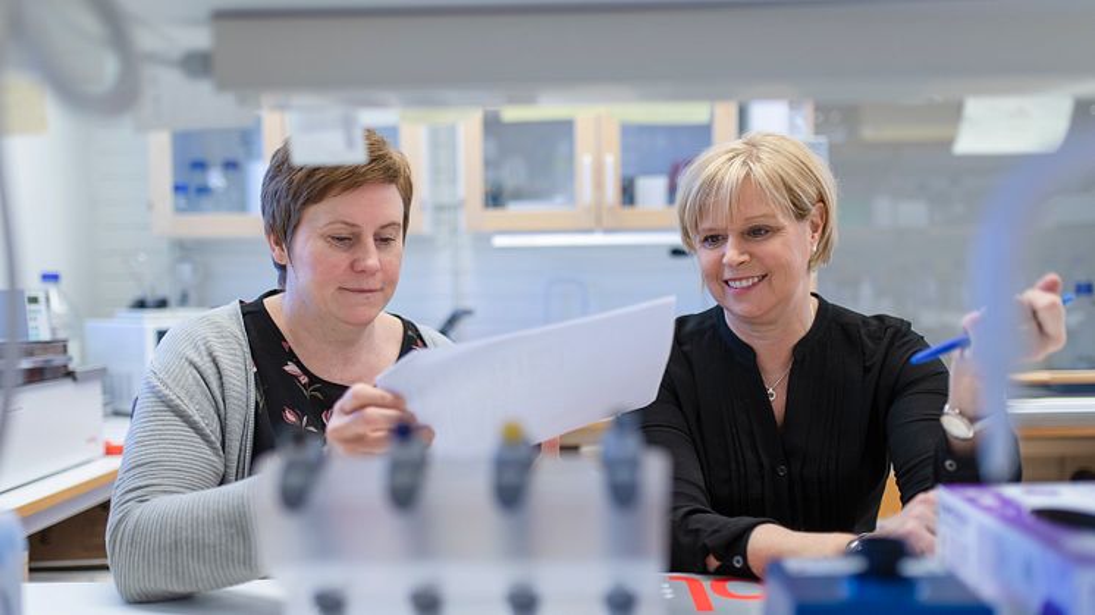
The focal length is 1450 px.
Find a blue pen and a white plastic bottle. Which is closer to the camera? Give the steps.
Blue pen: pixel (960, 341), depth ≈ 122.2 cm
White plastic bottle: pixel (60, 313), depth ≈ 261.0 cm
Depths: 122.2 < 261.0
Closer to the camera: blue pen
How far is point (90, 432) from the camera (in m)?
2.141
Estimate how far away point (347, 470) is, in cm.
102.7
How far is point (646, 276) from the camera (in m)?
3.044
